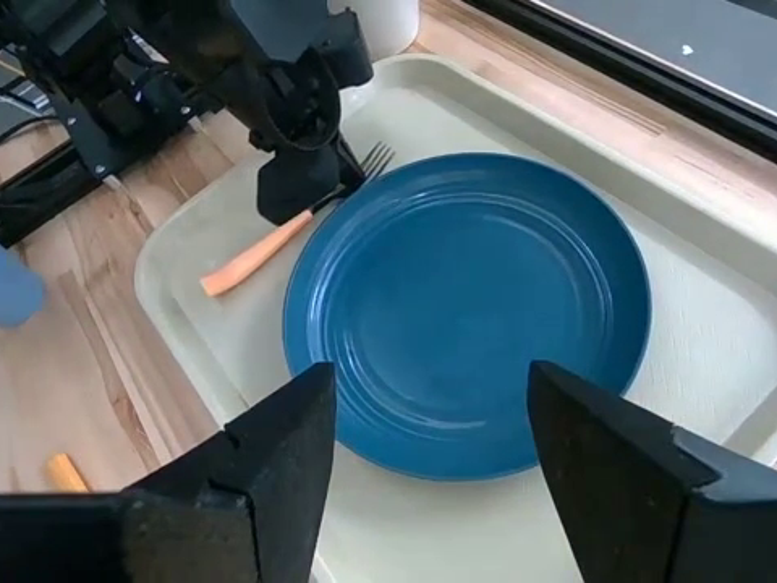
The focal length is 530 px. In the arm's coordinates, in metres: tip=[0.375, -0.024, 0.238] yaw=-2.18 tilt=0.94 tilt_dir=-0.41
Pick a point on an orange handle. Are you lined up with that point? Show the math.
Orange handle: at (250, 258)
Going straight down, the gripper lands at: (513, 532)
Offset right in the picture: about -0.192 m
Offset up in the picture: about 0.216 m
Picture right, in the arm's axes = (cos(yaw), sin(yaw)) = (cos(-2.18), sin(-2.18)) = (-0.572, -0.820)
Picture up, in the arm's axes = (-sin(yaw), cos(yaw)) = (0.820, -0.572)
Move = offset right * picture right + offset up * picture up = -0.192 * (-0.572, -0.820) + 0.216 * (0.820, -0.572) = (0.287, 0.034) m
New position = tip + move = (0.375, -0.024) + (0.287, 0.034) = (0.662, 0.010) m
Length of the move = sqrt(0.287^2 + 0.034^2) = 0.289 m
Lined up (within 0.02 m)? 0.289 >= 0.02, so no
